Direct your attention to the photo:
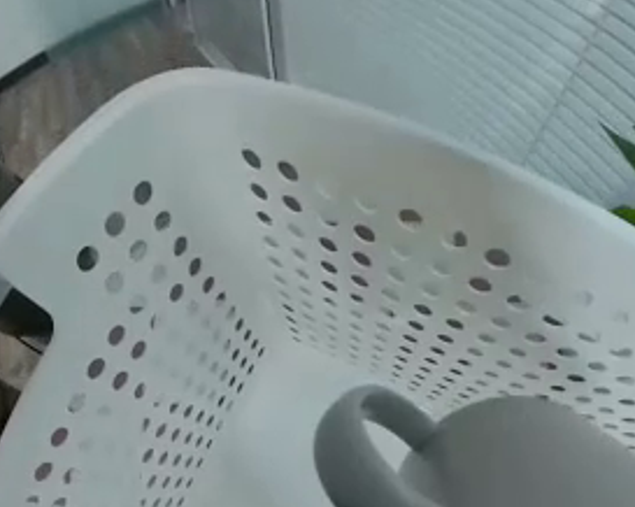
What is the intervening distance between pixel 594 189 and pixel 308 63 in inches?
34.83

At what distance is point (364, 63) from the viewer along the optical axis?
0.806 metres

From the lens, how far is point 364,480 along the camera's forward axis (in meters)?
0.073

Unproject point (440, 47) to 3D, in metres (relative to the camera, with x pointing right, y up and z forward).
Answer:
(0.192, 0.369, 0.577)

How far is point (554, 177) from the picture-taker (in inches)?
18.40

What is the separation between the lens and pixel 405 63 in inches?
26.72

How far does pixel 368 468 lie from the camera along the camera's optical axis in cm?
7.5

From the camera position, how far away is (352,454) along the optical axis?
76mm

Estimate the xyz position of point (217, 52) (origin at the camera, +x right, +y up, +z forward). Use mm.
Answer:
(-545, 1052, 1853)

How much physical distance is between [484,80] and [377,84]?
31.9 cm

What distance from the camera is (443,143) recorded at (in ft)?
0.334

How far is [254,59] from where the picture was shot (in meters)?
1.405

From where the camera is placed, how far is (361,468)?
2.93 inches

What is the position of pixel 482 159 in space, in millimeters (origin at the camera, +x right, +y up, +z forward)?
(47, 30, 97)
